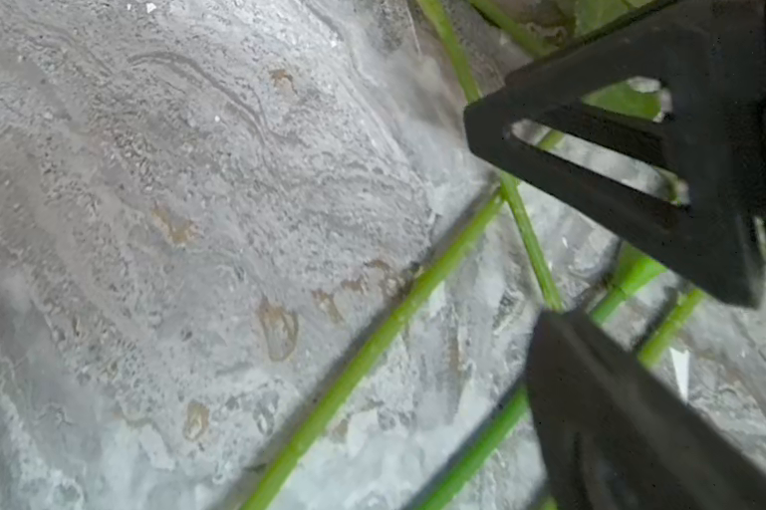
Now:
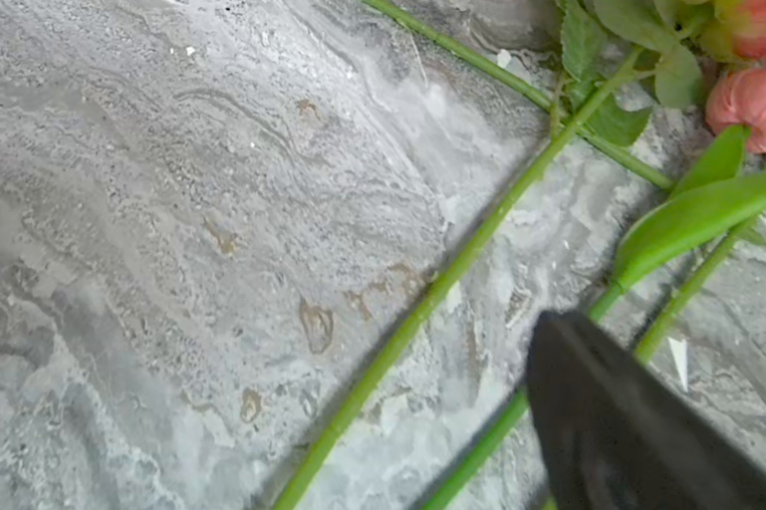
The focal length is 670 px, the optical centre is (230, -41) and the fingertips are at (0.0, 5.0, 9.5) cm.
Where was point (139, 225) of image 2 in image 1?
[77, 208]
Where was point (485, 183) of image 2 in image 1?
[479, 171]
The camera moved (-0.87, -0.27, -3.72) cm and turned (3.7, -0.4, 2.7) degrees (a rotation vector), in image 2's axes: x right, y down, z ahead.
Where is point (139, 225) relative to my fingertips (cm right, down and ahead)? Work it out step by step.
Match in image 1: (77, 208)
Lens distortion: small
With the camera's turn undone = (77, 208) rotated by (-3.7, 0.4, -2.7) degrees = (91, 265)
Disparity in x = 91 − 139 = -48 px
Pixels from centre = 91 − 230 = -139 px
Depth = (focal length × move right − pixels from centre × move ahead) ÷ disparity = (670 × (-0.87) − (-139) × (-3.72)) ÷ (-48) = (-582.9 − 517.08) ÷ (-48) = -1099.98 ÷ (-48) = 22.9 cm
Right of the camera ≈ -3.1 cm
Down from the camera ≈ 8.5 cm
From the fingertips = (right, down, depth) − fingertips = (-3.1, 8.5, 22.9) − (0.0, 5.0, 9.5) = (-3.1, 3.5, 13.4) cm
Between the fingers? no
